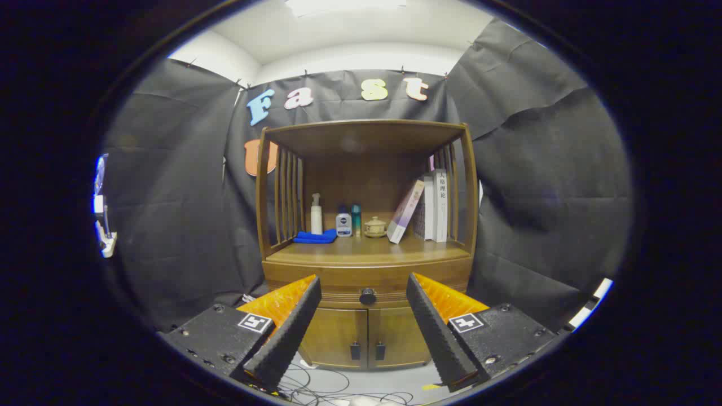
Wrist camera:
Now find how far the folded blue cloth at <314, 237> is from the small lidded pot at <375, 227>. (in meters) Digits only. 0.228
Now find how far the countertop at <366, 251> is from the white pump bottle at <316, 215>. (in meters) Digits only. 0.313
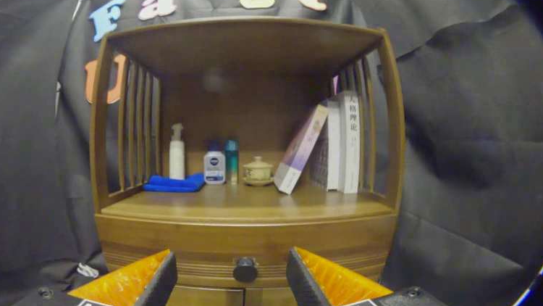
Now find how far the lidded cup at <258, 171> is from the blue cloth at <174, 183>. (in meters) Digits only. 0.228
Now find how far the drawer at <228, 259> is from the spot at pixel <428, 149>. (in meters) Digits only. 0.884
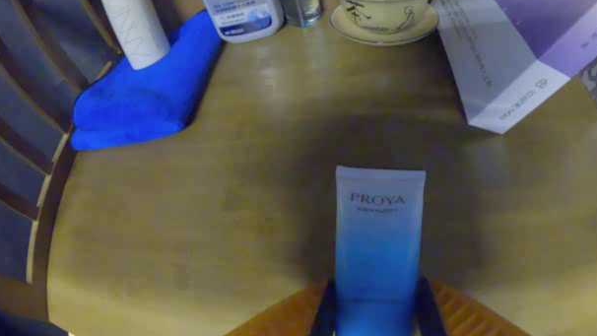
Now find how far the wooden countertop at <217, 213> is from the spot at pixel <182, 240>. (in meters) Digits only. 0.033
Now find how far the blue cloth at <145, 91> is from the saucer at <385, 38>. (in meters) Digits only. 0.223
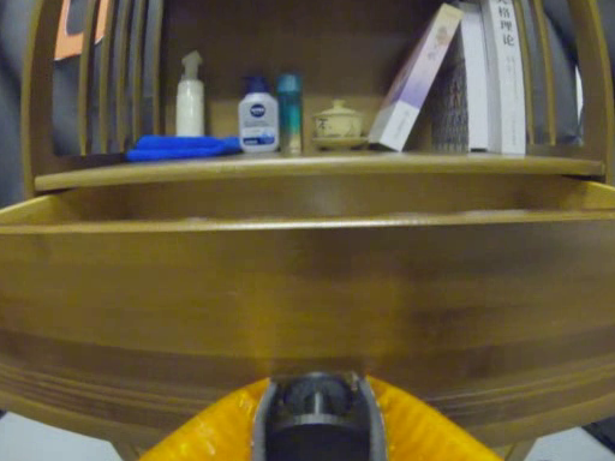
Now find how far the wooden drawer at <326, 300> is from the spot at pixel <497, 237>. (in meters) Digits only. 0.068
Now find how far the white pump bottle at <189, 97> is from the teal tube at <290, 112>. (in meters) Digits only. 0.170
